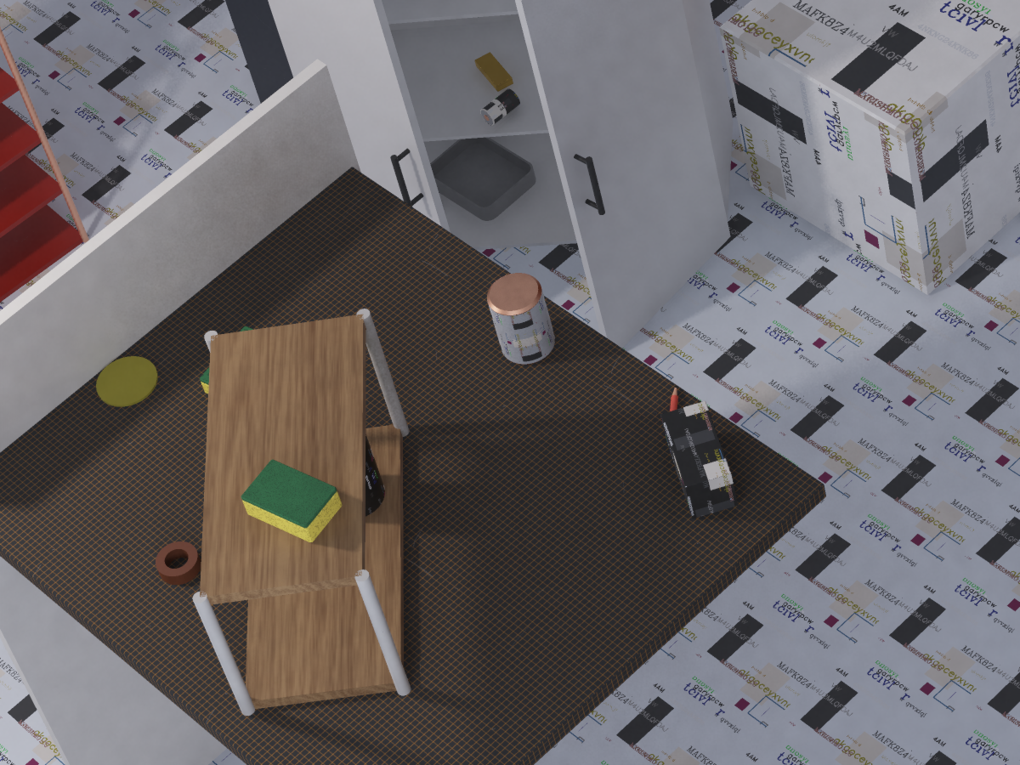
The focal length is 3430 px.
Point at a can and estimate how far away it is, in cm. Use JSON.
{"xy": [521, 318], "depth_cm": 452.8}
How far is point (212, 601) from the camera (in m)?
4.149
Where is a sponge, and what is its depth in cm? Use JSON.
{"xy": [291, 501], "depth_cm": 416.4}
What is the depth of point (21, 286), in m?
6.111
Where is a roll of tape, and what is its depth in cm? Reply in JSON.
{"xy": [173, 554], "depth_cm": 449.5}
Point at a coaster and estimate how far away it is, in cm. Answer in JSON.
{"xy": [127, 381], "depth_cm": 471.5}
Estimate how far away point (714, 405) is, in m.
5.642
